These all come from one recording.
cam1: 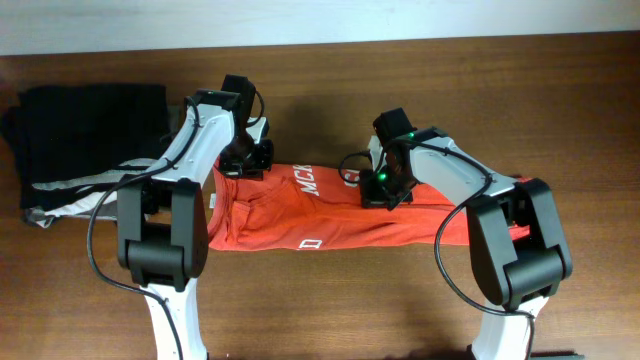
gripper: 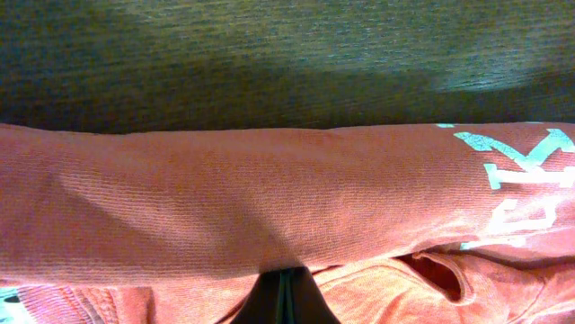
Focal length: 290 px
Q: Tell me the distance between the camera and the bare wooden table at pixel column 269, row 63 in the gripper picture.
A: That's 9.3 centimetres.
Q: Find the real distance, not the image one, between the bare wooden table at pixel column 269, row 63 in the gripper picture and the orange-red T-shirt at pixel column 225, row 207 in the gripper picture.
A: Just about 4.8 centimetres.
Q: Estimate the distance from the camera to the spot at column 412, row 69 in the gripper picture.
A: Around 10.3 centimetres.
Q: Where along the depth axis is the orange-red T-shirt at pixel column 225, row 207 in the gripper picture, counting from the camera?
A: It's 7.4 centimetres away.
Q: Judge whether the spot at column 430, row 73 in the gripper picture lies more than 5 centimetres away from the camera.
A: yes
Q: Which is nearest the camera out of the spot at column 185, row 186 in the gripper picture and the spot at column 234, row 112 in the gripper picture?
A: The spot at column 185, row 186 in the gripper picture, by the look of it.
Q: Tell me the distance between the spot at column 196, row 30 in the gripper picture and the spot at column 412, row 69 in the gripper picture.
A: About 7.3 centimetres.
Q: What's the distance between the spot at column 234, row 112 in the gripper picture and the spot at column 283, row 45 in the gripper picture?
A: They're about 2.7 centimetres apart.
